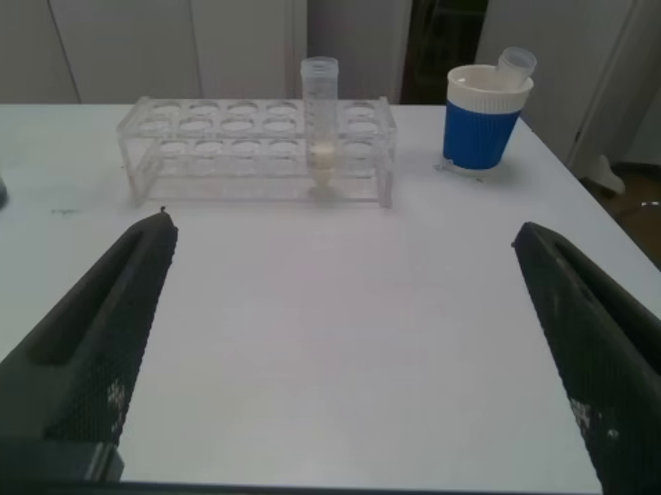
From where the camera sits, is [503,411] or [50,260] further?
[50,260]

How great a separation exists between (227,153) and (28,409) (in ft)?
1.15

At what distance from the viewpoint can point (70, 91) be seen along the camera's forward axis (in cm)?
135.6

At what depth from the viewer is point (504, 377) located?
0.28m

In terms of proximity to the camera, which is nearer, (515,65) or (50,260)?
(50,260)

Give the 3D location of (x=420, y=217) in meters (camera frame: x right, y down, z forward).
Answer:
(0.080, -0.026, 0.405)

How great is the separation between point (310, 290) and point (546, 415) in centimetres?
16.7

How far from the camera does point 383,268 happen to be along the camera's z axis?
351 millimetres

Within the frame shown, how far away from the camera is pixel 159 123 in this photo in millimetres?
399

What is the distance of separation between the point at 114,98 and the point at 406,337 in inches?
54.97

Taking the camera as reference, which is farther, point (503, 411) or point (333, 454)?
point (503, 411)

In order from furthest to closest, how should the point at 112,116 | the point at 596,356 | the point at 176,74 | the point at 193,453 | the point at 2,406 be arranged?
the point at 176,74
the point at 112,116
the point at 193,453
the point at 596,356
the point at 2,406

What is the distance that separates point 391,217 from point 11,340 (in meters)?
0.30

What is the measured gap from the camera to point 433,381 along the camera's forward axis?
273 millimetres

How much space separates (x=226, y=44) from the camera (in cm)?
117.8

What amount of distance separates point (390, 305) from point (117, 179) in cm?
30.9

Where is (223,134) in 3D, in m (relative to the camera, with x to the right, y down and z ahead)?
(-0.093, -0.099, 0.386)

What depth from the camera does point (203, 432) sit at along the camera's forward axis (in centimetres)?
24.1

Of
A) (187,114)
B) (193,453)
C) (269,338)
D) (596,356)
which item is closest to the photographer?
(596,356)

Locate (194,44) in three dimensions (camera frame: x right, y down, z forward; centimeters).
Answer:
(-39.4, -58.8, 127.7)

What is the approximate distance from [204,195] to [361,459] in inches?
10.95

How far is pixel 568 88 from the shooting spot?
1.49 meters

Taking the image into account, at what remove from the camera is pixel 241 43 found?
1.14m
